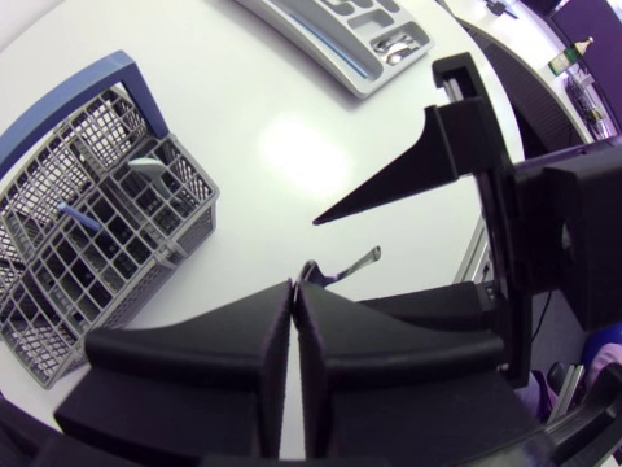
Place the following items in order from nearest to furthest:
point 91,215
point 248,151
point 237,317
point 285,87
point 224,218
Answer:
point 237,317
point 91,215
point 224,218
point 248,151
point 285,87

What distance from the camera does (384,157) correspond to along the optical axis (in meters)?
0.40

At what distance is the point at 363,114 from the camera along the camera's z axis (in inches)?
15.74

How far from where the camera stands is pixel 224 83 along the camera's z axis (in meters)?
0.34

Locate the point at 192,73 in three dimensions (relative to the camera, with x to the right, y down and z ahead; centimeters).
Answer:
(-16.0, -21.7, 33.4)

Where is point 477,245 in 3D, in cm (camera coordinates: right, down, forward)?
(25.6, 2.3, 40.1)

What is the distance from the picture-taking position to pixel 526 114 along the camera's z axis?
1.60 metres

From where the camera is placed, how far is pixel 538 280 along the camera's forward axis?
0.300ft

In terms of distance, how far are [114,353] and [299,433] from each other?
337mm

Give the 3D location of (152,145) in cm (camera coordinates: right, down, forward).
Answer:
(-11.8, -6.4, 18.9)

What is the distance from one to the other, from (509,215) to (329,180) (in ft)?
0.91

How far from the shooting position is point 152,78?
12.42 inches

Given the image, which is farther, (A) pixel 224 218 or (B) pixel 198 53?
(B) pixel 198 53

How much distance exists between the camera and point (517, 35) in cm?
75.5

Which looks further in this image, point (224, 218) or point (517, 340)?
point (224, 218)

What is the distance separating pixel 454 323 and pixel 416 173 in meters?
0.07

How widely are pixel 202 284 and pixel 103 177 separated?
0.16 m

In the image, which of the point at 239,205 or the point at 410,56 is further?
the point at 410,56

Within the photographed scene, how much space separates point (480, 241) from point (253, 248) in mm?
333

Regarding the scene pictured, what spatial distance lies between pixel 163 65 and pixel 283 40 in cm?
18.8

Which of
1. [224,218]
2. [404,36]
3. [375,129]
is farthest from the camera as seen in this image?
[404,36]

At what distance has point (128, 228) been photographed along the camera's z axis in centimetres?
18.3

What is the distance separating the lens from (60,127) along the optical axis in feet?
0.54
